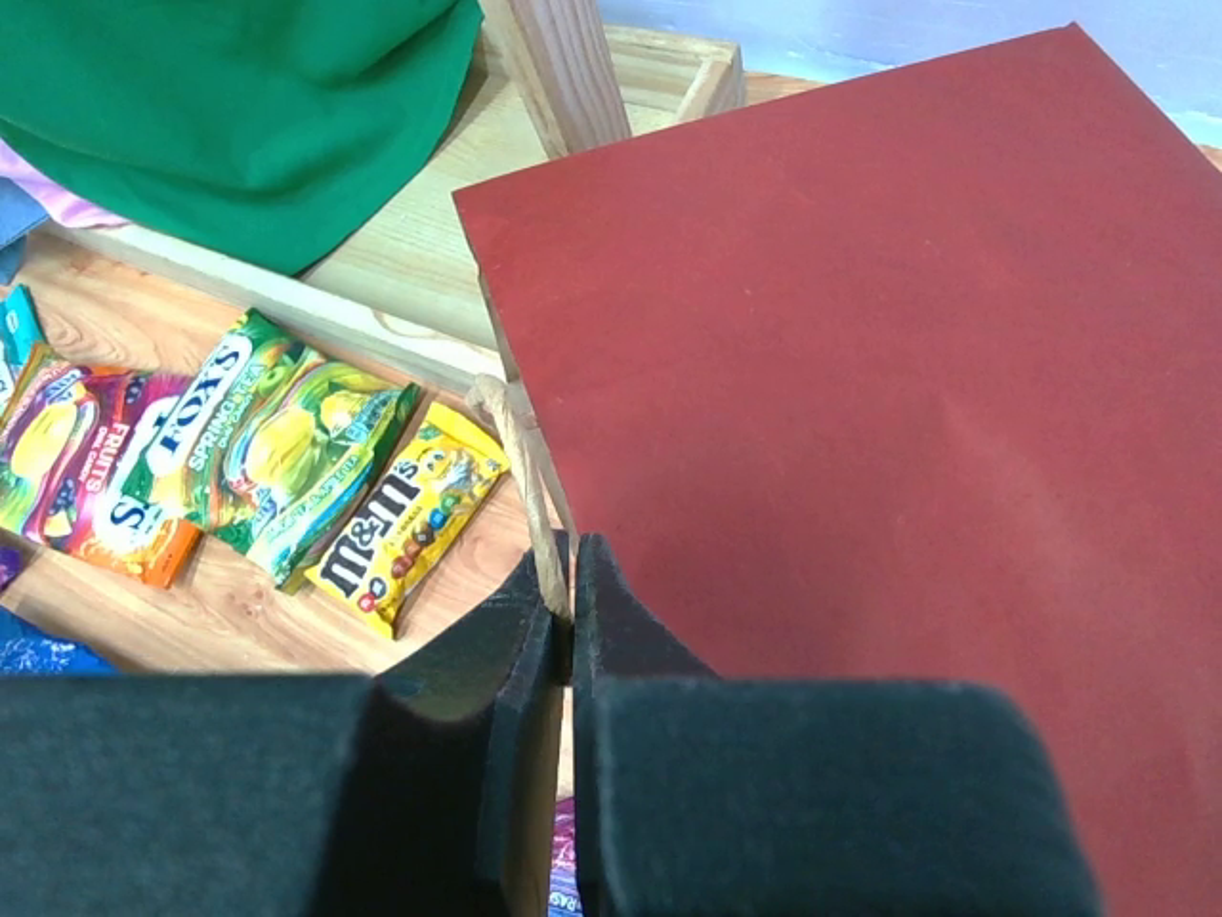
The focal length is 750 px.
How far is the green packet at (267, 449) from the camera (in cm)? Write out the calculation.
Real size ≈ 12.1 cm
Edges: (216, 535), (323, 357)
Size in pixels = √((323 − 216)² + (535 − 357)²) = 208 px
Distance from the camera = focal length × real size ÷ size in pixels = 750 × 12.1 ÷ 208 = 43.6 cm
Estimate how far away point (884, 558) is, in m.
0.171
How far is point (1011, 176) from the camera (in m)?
0.234
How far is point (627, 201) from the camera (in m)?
0.245
